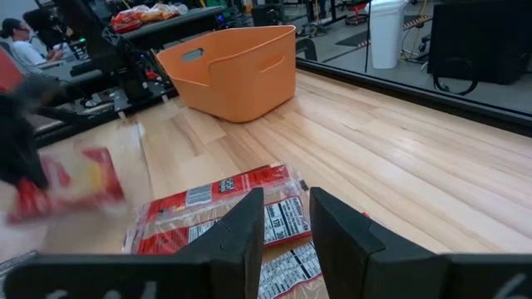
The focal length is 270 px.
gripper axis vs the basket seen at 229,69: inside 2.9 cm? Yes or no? No
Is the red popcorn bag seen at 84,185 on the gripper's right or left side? To reach the red popcorn bag seen at 84,185, the hand has to go left.
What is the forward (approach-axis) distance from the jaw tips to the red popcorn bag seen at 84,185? Ignoring sideways offset, the red popcorn bag seen at 84,185 is ahead of the fingertips along the tool axis by 6.7 in.
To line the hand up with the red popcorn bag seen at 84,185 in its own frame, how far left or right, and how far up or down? To center the red popcorn bag seen at 84,185 on the tool axis, the gripper moves 8.4 in left and 3.4 in down.
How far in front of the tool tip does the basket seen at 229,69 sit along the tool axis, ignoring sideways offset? The along-axis distance from the fingertips to the basket seen at 229,69 works out to 13.3 in.
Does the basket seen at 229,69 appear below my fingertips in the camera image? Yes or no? No.
